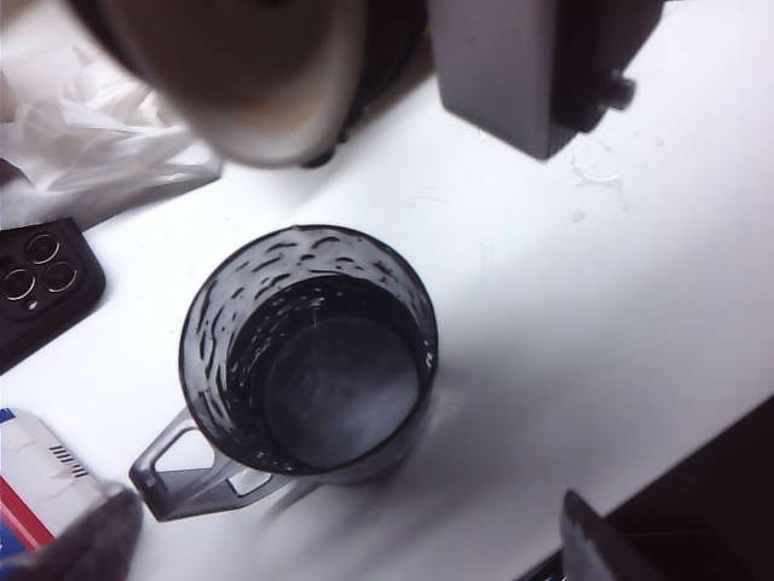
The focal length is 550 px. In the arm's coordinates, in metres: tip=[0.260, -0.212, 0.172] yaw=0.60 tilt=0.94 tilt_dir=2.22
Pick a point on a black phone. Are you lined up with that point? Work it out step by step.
Black phone: pixel (52, 277)
Going straight down, the gripper lands at: (398, 532)
Offset right in the image ≈ -0.168 m
Offset up in the image ≈ 0.109 m
Image right, in the arm's axes = (cos(yaw), sin(yaw)) = (cos(0.60), sin(0.60)) = (0.825, 0.565)
Image up, in the arm's axes = (-sin(yaw), cos(yaw)) = (-0.565, 0.825)
Move = offset right × image right + offset up × image up = -0.168 × (0.825, 0.565) + 0.109 × (-0.565, 0.825) = (-0.200, -0.005) m
Target = tip + move = (0.260, -0.212) + (-0.200, -0.005) = (0.060, -0.217) m
Distance to move = √((-0.200)² + (-0.005)²) = 0.200 m
Lined up (within 0.02 m)? 0.200 ≥ 0.02, so no
